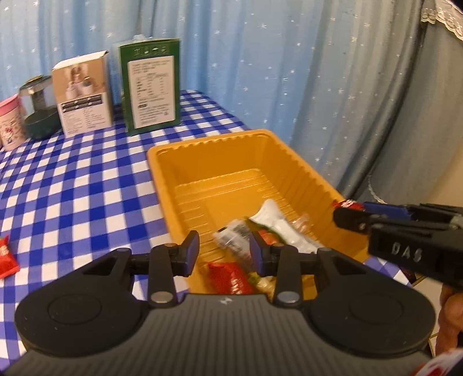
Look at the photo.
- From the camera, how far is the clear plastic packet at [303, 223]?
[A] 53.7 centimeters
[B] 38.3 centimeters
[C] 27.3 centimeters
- C
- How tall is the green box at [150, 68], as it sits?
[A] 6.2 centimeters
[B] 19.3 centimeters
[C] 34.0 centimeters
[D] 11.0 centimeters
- B
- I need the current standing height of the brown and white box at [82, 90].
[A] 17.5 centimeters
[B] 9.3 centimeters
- A
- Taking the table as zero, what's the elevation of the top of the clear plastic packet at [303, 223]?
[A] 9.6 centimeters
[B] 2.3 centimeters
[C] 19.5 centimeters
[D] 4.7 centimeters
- B
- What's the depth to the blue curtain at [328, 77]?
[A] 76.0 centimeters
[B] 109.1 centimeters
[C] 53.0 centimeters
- A
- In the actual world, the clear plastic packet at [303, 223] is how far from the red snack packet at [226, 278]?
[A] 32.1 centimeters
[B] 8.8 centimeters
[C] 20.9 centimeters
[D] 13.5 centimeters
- D
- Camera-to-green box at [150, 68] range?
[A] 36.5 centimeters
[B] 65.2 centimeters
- A
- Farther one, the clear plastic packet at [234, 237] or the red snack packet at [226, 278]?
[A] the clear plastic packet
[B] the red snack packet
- A
